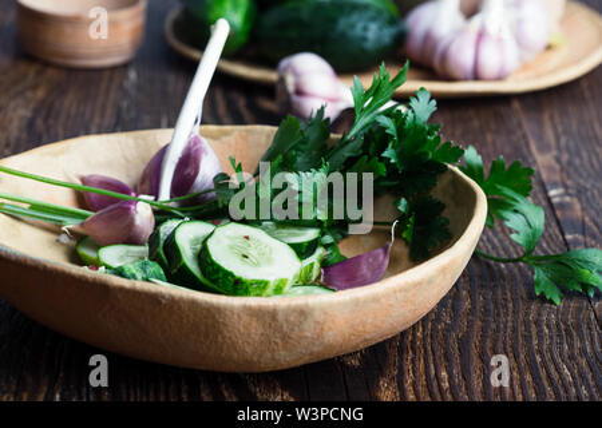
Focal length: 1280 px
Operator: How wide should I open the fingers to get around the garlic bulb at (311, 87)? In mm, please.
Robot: Something like 47 mm.
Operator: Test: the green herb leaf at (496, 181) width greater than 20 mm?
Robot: Yep.
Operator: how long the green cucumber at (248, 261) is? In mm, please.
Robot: Estimated 39 mm.
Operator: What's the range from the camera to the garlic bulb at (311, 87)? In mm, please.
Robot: Somewhere near 728 mm.
